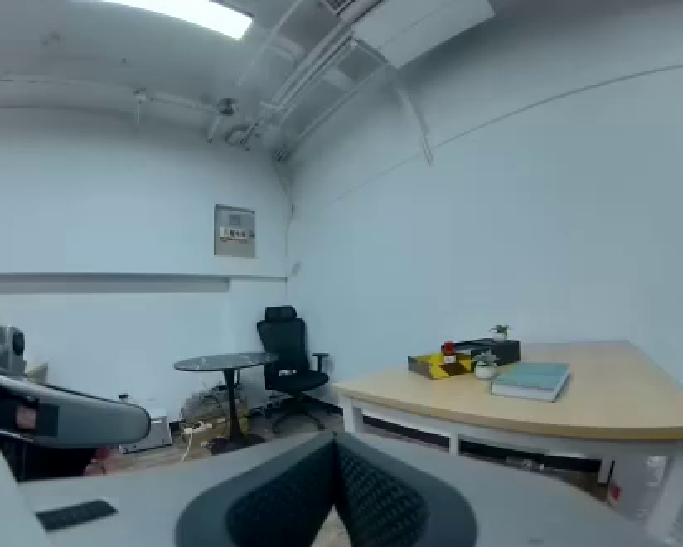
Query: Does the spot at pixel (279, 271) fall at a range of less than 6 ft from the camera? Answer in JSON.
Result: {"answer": false}
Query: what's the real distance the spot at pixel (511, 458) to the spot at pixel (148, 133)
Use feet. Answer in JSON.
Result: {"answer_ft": 13.7}
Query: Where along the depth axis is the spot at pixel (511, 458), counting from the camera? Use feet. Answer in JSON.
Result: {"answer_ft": 3.7}
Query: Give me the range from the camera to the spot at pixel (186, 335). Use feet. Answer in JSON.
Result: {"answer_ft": 7.0}
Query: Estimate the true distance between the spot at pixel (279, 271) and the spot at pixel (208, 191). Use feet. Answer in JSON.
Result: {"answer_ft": 3.9}
